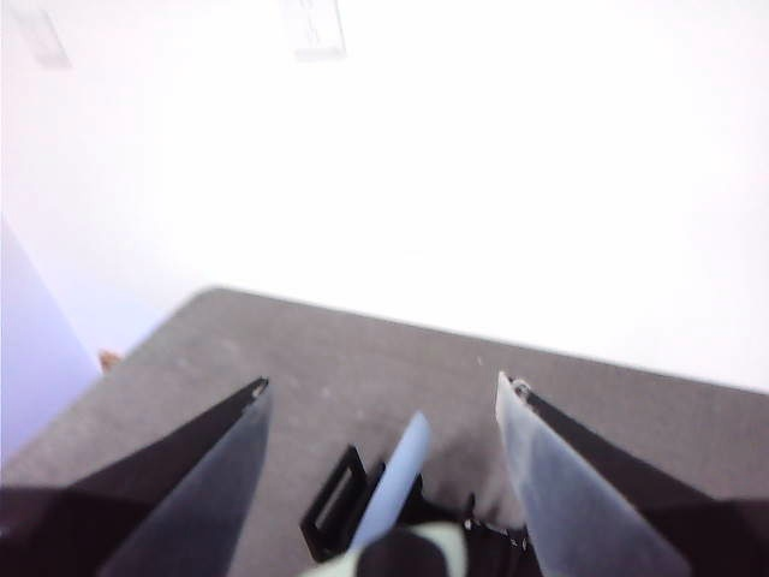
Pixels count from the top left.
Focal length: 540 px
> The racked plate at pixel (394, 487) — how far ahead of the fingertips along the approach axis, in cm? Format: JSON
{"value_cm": 31.6}
